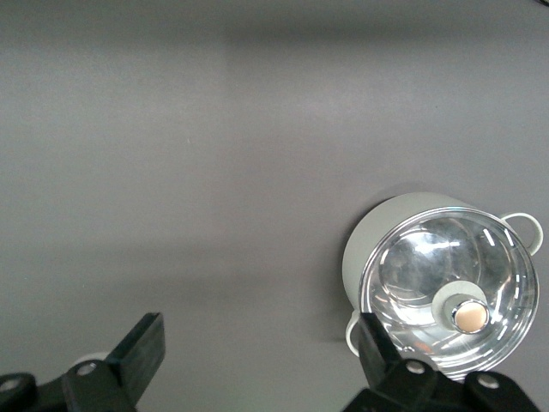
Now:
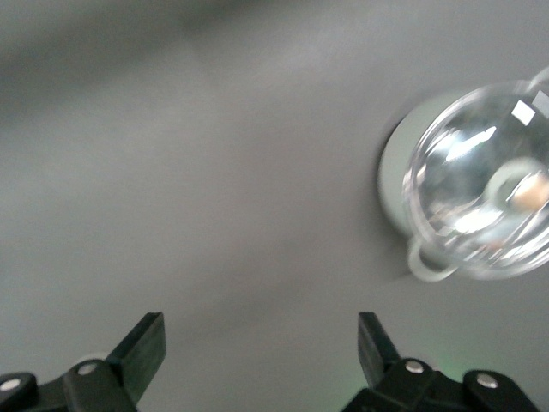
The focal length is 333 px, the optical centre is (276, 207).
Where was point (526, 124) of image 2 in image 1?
[485, 252]
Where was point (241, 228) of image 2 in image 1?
[201, 238]
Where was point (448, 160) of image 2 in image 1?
[411, 252]
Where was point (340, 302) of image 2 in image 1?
[265, 343]
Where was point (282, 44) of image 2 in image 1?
[308, 88]
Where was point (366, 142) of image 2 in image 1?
[347, 206]
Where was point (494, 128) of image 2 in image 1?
[459, 244]
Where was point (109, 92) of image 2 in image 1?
[129, 59]
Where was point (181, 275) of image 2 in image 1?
[124, 258]
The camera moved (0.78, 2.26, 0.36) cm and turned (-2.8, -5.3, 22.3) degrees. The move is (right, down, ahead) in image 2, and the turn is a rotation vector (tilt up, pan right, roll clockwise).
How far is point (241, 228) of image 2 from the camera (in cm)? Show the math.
Match in image 1: (201, 238)
Lens distortion: small
Without the rotation = (201, 238) rotated by (2.8, 5.3, -22.3) degrees = (246, 241)
Shift in y = 241 − 228 = 13 px
Pixels from centre = 241 − 207 = 34 px
Depth = (focal length × move down − pixels from centre × move ahead) / shift = (333 × 2.26 − 34 × 0.36) / 13 = (752.58 − 12.24) / 13 = 740.34 / 13 = 56.9 cm
